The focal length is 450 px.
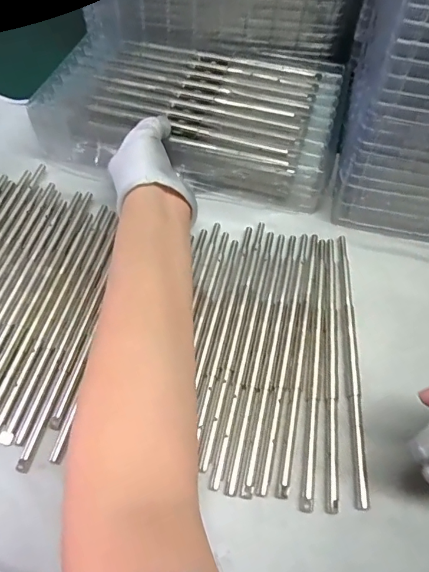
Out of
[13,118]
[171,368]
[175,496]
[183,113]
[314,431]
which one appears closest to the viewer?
[175,496]

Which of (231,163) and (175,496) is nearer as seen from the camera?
(175,496)

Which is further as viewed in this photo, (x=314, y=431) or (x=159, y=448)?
(x=314, y=431)

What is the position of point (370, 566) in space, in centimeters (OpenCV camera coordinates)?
(9.4, 16.9, 27.3)

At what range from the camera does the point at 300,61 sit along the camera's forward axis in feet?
1.58

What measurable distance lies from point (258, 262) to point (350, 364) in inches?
4.47

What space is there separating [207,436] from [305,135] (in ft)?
0.94

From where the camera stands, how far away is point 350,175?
36.0cm

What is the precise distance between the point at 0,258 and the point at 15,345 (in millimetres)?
83

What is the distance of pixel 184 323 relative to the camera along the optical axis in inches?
11.83

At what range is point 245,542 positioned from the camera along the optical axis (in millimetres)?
284

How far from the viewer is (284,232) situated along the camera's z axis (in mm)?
405

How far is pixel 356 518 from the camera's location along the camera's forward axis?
287 mm

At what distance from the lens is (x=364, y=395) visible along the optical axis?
0.33 meters

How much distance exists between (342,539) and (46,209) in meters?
0.35

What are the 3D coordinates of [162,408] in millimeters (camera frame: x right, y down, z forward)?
(-29, 70, 258)

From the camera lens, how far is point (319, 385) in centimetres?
33.1

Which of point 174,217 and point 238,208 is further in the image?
point 238,208

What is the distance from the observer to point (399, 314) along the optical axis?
363mm

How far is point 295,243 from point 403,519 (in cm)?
22.1

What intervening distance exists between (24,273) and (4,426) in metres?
0.12

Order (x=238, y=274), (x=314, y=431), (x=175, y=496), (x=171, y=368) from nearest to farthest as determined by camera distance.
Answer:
1. (x=175, y=496)
2. (x=171, y=368)
3. (x=314, y=431)
4. (x=238, y=274)

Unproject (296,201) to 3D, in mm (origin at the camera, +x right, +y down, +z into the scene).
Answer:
(74, -76, 409)
